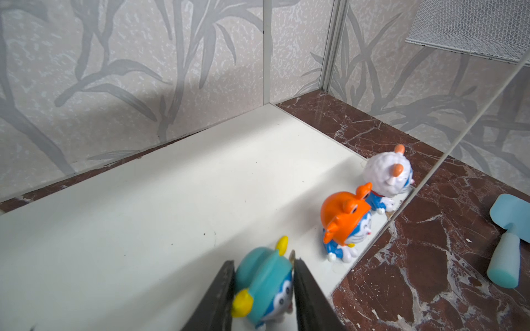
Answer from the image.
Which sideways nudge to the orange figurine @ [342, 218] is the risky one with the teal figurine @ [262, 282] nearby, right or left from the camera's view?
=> Left.
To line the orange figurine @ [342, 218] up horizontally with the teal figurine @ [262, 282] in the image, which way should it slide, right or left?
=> Left.
